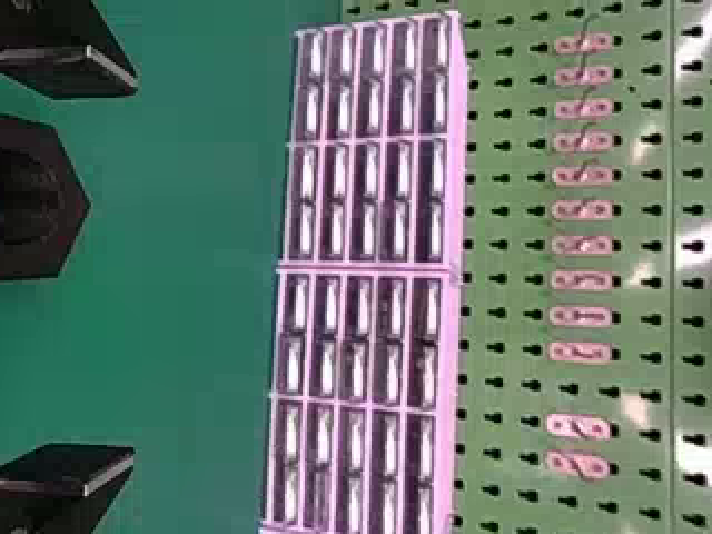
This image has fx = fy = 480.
What's the range from the camera to the spot at (x=595, y=288)?
0.647 meters
Estimate the distance that separates the spot at (x=697, y=81) and the spot at (x=377, y=455).
0.649 meters
What depth would a depth sensor at the camera report for the spot at (x=377, y=455)?
0.568 meters
What's the straight distance from the spot at (x=608, y=50) over to the spot at (x=544, y=488)?
0.621 meters
Depth of the spot at (x=697, y=81) from the viewer?
0.635 meters
The spot at (x=308, y=412) is less than 1 meter from camera, true?
yes
Quick one: depth of the spot at (x=608, y=50)?
0.676 meters
